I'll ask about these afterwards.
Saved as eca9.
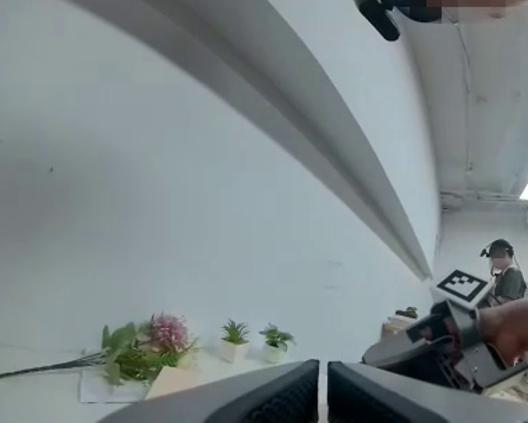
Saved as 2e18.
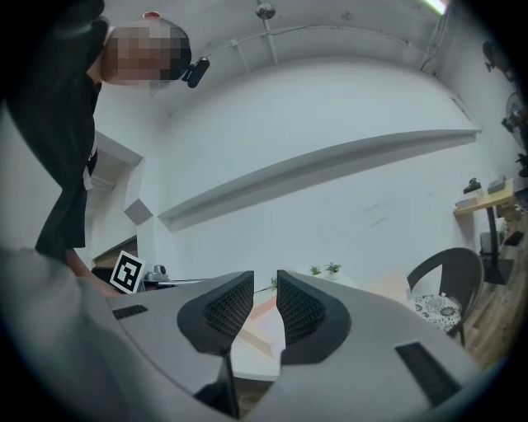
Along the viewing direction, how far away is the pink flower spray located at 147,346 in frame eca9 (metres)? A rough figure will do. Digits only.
0.30
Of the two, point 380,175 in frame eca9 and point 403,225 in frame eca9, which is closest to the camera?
point 380,175 in frame eca9
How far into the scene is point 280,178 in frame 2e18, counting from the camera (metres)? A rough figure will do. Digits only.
0.87
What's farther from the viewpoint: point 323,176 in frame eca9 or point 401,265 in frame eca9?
point 401,265 in frame eca9
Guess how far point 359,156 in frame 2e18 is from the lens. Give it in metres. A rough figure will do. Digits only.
0.75
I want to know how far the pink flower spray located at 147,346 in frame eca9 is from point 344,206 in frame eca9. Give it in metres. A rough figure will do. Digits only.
0.83
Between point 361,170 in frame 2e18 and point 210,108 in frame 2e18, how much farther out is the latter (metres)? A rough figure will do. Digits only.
0.35
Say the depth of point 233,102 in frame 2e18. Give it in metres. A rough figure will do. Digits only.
1.01
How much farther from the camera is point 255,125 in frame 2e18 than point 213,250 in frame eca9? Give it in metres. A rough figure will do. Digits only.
0.38
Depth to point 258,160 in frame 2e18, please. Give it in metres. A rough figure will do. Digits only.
0.77
